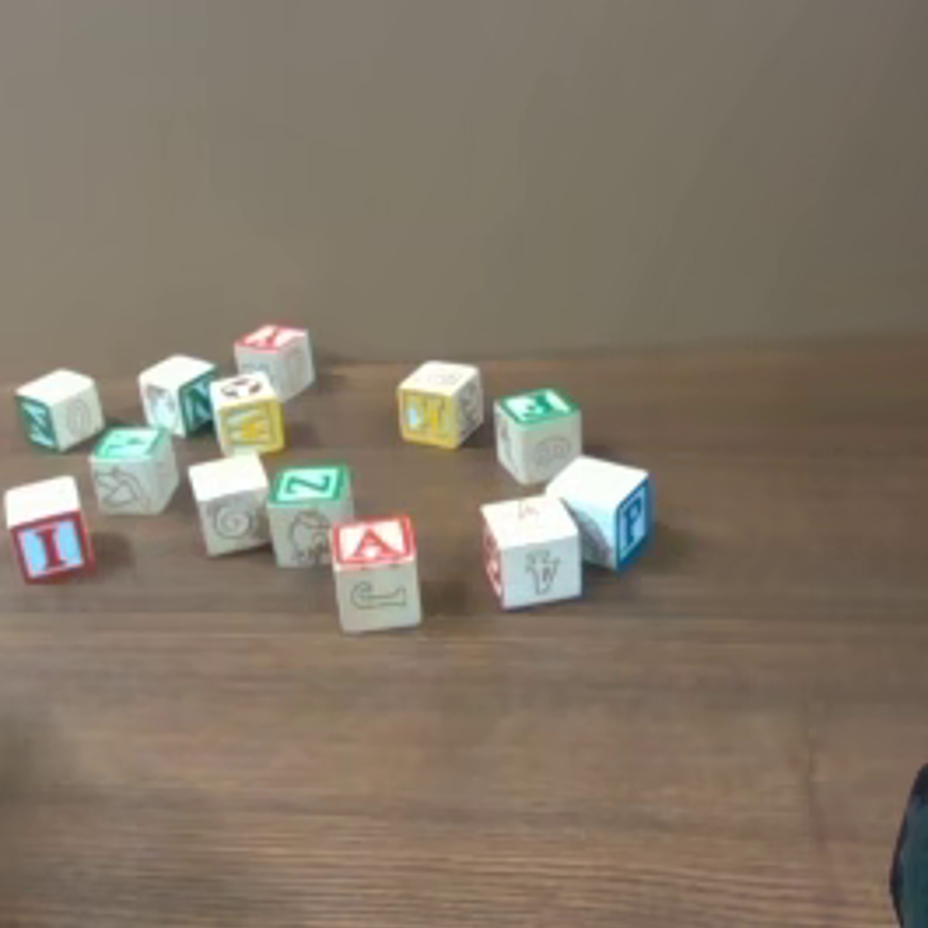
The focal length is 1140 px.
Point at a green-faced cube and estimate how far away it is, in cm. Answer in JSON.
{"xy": [309, 502], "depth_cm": 45.7}
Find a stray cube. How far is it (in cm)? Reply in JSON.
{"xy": [527, 523], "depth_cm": 42.2}
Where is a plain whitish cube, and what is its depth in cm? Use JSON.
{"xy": [225, 478], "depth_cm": 48.0}
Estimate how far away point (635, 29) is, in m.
0.548
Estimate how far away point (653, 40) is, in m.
0.549
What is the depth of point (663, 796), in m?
0.335
